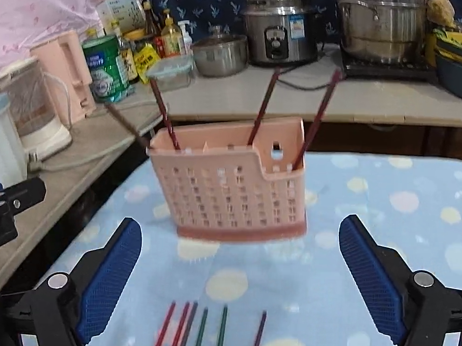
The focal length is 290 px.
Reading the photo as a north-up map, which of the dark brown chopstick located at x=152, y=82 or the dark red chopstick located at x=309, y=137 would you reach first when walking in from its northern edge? The dark brown chopstick.
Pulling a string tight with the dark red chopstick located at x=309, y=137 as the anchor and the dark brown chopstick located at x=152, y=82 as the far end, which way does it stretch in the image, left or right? Left.
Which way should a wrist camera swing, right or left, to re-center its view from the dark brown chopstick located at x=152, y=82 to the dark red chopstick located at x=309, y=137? Right.
